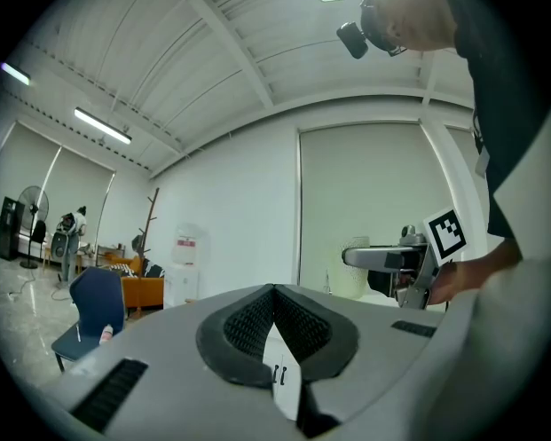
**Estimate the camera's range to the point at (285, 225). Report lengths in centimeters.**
approximately 109.3 cm

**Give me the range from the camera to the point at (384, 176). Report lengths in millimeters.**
approximately 1006 mm

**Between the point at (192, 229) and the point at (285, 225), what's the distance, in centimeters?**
approximately 104.5 cm

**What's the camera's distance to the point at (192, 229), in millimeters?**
approximately 1351 mm

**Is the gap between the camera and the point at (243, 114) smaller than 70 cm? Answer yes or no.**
no

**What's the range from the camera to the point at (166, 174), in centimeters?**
approximately 254.5 cm

